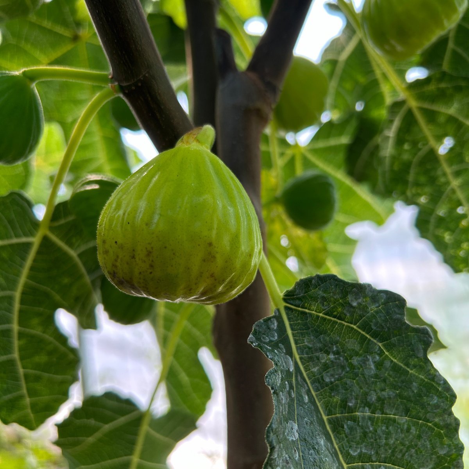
- To grasp the ripening fig fruit at <180, 228>, what opening width is needed? No need to be exact. Use a full sentence.
- To grasp the ripening fig fruit at <180, 228>, the gripper must open about 0.05 m.
- Check the length of the fig stem at <65, 75>. No need to be exact. Use a full sentence.
- Along its longest axis, the fig stem at <65, 75> measures 0.03 m.
- Give me the direct distance from the fig stem at <65, 75> to the ripening fig fruit at <180, 228>. No need to be exact. Use a full sentence.
- The direct distance between the fig stem at <65, 75> and the ripening fig fruit at <180, 228> works out to 0.09 m.
- Compare the depth of the fig tree branch at <246, 164> and the ripening fig fruit at <180, 228>. Which is farther? Use a full sentence.
- Comparing the ripening fig fruit at <180, 228> and the fig tree branch at <246, 164>, the more distant object is the fig tree branch.
